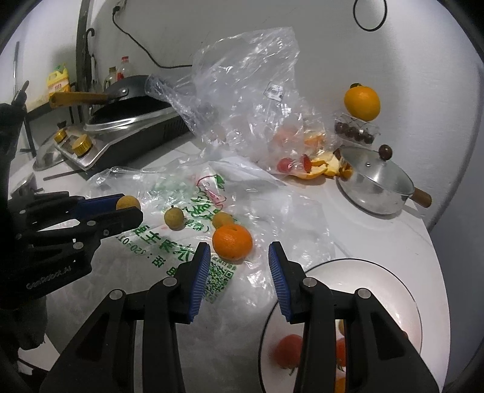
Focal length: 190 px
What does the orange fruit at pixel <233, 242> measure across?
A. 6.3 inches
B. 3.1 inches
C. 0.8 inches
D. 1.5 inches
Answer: D
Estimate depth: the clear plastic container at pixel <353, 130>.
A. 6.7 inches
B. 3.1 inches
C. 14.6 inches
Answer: C
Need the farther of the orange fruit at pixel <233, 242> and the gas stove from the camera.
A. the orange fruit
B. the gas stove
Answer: B
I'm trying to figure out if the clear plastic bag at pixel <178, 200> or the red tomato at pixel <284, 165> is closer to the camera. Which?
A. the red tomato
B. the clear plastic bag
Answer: B
